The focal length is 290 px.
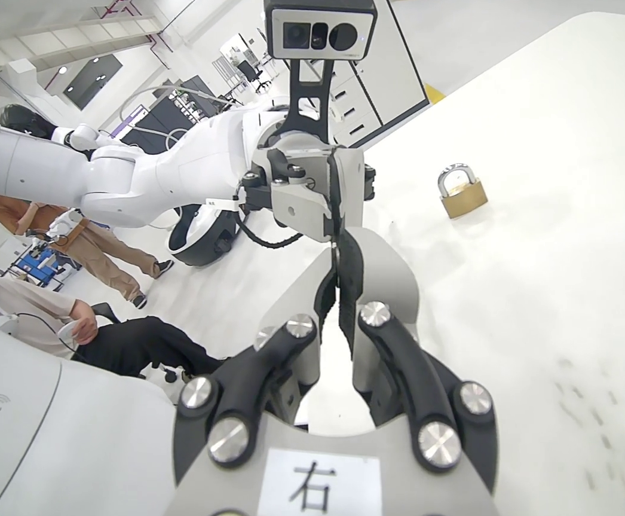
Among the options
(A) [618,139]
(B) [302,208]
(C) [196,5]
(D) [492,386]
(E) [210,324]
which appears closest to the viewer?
(B) [302,208]

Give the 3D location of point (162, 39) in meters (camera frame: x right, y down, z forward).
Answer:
(-3.110, -4.547, 5.670)

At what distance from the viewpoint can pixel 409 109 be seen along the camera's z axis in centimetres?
195.6

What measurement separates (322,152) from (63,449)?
0.364 m

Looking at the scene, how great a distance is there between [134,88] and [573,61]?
7506 millimetres

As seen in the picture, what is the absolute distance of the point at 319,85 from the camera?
0.218m

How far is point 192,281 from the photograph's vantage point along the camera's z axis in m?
2.835

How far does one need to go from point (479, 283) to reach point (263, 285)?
5.868ft

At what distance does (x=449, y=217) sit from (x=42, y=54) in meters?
6.771

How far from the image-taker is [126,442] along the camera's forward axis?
30.5 centimetres

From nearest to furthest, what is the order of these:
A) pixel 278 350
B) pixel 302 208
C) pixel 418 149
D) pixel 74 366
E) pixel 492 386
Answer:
pixel 278 350
pixel 302 208
pixel 492 386
pixel 74 366
pixel 418 149

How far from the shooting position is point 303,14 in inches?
6.19

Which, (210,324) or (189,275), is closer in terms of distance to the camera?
(210,324)

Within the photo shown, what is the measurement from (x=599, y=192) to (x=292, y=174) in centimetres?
27.3

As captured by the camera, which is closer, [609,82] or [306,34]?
[306,34]

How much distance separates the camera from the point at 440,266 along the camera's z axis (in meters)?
0.295

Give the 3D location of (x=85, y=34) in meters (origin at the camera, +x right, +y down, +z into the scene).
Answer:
(-4.123, -4.019, 4.810)

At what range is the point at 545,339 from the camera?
0.198 metres

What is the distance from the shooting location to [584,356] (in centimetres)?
17.8

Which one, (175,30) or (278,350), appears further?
(175,30)

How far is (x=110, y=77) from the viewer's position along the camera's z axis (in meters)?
5.567

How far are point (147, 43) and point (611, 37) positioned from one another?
781.1 cm

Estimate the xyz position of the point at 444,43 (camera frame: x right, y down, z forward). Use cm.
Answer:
(131.6, -212.3, 261.2)
